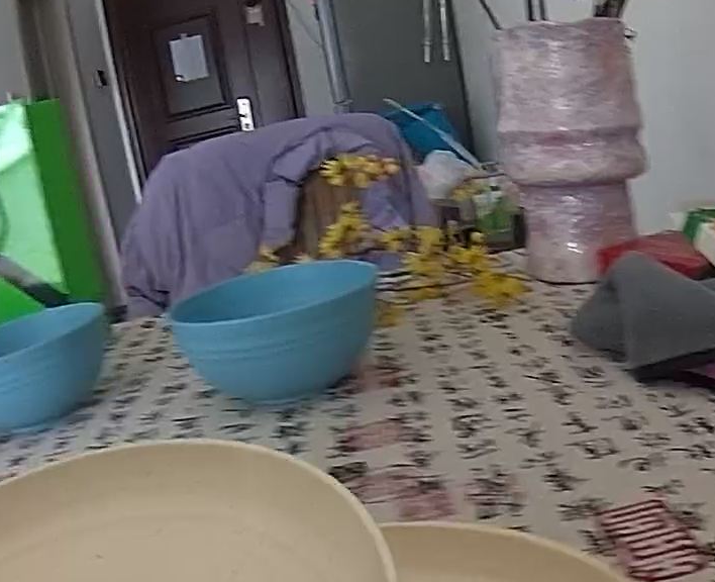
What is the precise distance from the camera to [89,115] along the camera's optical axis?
13.607 ft

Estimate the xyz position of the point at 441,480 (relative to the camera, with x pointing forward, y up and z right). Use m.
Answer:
(0.352, -0.090, 0.041)

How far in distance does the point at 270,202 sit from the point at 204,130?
3703mm

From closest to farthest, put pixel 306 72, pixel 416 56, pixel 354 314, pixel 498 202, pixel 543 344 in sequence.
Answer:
1. pixel 354 314
2. pixel 543 344
3. pixel 498 202
4. pixel 416 56
5. pixel 306 72

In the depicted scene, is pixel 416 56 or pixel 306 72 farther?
pixel 306 72

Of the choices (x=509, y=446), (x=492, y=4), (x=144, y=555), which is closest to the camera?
(x=144, y=555)

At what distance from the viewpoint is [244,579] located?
17.7cm

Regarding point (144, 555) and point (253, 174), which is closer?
point (144, 555)

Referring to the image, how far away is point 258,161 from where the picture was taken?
132.8 centimetres

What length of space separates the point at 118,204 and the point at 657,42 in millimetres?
3790

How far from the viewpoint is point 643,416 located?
1.241 feet

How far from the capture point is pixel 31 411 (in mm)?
510

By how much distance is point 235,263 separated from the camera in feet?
4.24

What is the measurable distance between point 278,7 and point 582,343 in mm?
4577

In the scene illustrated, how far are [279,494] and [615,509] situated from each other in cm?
18.0

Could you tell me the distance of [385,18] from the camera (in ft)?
9.89

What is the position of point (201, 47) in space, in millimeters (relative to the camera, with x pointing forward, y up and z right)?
(4671, 1615, -998)

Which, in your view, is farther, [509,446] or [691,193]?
[691,193]

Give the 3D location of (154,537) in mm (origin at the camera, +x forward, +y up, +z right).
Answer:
(194, -66, -57)

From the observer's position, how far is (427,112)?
9.050 ft

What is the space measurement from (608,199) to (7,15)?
3347 mm

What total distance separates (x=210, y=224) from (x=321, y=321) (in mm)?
895

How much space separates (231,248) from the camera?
4.256 ft
